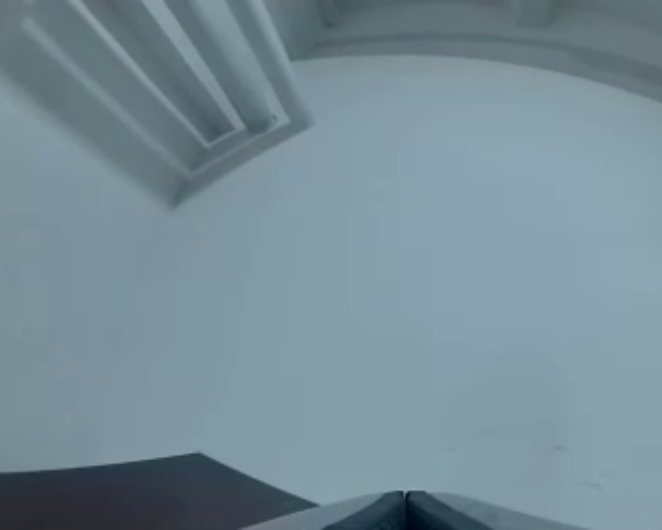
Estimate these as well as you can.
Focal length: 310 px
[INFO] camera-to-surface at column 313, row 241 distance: 44.2 in.
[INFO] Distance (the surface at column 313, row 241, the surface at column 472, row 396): 28.8 in.
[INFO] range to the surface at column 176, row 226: 55.8 in.
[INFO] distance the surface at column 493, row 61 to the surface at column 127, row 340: 80.6 in.
